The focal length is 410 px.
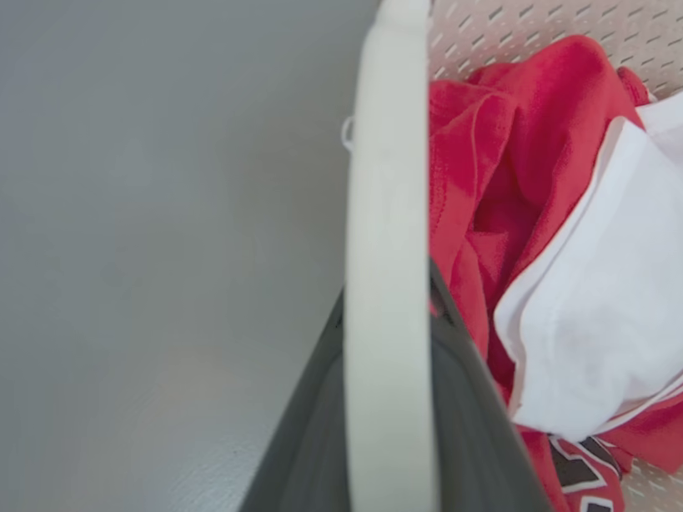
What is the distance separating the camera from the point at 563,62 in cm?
12.5

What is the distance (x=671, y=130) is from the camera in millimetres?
159

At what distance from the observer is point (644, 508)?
0.161m

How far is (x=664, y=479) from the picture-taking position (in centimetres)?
17.1

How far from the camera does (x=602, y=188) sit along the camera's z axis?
120 millimetres

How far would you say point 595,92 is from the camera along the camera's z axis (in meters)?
0.118

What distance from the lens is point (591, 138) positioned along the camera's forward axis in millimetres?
118
